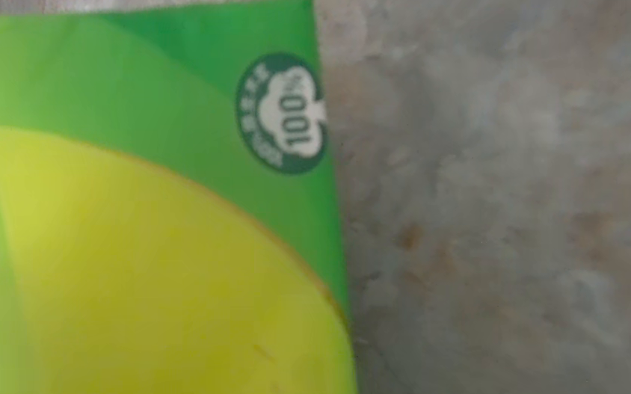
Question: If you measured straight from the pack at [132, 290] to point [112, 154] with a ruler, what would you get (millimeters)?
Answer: 16

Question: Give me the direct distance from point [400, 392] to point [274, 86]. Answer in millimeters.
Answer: 66

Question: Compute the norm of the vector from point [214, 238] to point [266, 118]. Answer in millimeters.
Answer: 16

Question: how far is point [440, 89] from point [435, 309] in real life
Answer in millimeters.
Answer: 36

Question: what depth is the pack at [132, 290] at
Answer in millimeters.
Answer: 58

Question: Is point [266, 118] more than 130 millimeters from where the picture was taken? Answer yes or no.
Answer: no

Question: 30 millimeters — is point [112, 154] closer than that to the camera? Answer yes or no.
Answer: no

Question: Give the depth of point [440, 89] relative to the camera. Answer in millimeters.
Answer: 93

